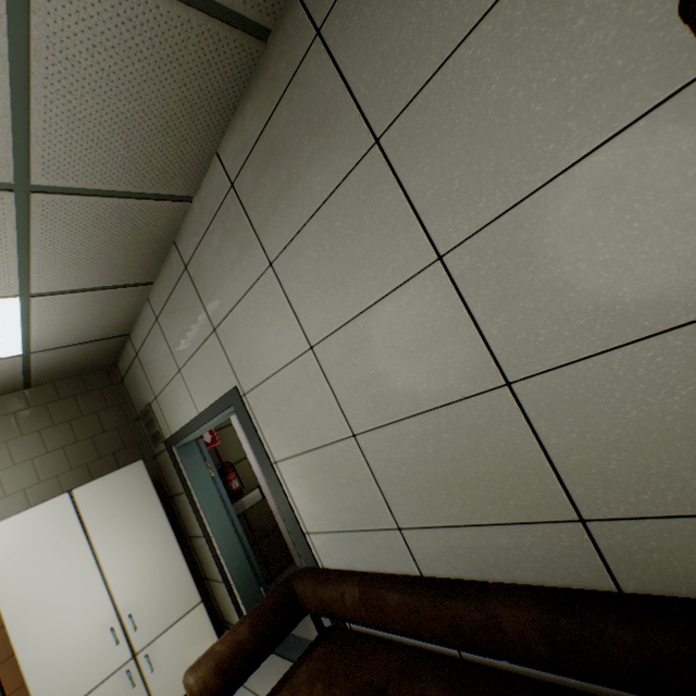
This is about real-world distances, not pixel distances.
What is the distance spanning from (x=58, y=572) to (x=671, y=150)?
4.33 metres

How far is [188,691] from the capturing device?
5.43 feet

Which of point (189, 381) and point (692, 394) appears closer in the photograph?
point (692, 394)

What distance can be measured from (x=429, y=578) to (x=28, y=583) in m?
3.17

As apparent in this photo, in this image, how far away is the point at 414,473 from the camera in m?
1.53

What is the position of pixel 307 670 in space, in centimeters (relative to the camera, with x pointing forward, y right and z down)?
(192, -23, 178)

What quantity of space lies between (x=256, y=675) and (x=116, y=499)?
1.96m

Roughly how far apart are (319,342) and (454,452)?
79 cm

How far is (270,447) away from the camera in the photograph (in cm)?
227

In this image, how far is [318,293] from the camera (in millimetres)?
1642

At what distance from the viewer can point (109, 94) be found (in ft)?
4.49

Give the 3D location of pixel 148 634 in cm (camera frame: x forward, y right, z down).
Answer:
(301, -172, 248)

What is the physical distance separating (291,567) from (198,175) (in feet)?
15.2

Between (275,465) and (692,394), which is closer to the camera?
(692,394)

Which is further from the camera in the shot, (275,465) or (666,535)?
(275,465)

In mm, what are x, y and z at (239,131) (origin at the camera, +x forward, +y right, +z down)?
(1720, -535, -1072)

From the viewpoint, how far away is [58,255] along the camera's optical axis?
2.04 meters

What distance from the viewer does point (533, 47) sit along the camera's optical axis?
91cm

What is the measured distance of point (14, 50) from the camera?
1130 mm

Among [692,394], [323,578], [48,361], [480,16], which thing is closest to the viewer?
[692,394]

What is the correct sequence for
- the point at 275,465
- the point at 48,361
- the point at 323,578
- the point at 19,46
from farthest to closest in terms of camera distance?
the point at 48,361
the point at 275,465
the point at 323,578
the point at 19,46

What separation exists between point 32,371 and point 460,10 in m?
4.16

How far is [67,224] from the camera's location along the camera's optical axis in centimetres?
187
